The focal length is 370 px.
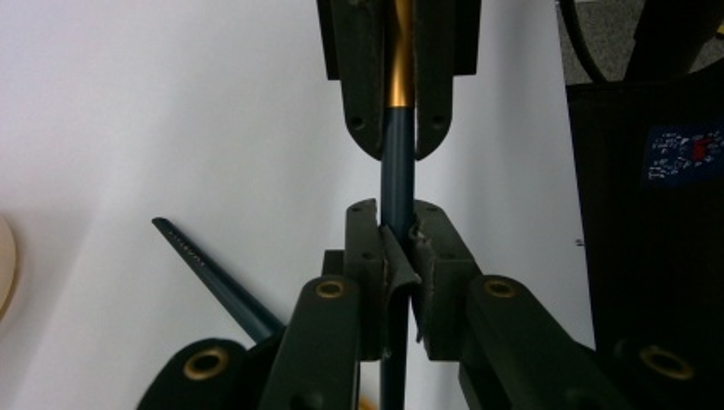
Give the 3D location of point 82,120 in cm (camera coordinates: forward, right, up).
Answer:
(23.9, -18.1, 5.5)

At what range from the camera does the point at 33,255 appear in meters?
0.202

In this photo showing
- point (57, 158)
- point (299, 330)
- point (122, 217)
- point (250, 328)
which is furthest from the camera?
point (57, 158)

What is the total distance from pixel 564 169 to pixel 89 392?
236 mm

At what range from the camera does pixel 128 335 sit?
17.2cm

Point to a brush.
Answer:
(397,171)

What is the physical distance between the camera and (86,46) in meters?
0.270

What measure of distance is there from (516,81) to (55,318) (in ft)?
0.860

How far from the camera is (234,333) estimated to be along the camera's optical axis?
0.163m

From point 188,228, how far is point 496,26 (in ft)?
0.655

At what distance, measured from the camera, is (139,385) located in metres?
0.162

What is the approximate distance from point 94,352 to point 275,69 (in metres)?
0.177

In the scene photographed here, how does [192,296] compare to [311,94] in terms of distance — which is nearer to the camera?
[192,296]

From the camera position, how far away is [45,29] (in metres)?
0.288

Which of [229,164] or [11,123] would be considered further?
[11,123]

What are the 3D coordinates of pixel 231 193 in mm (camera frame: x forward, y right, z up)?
(194, -68, 6)

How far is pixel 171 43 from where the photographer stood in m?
0.253

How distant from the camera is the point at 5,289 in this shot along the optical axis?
0.613ft
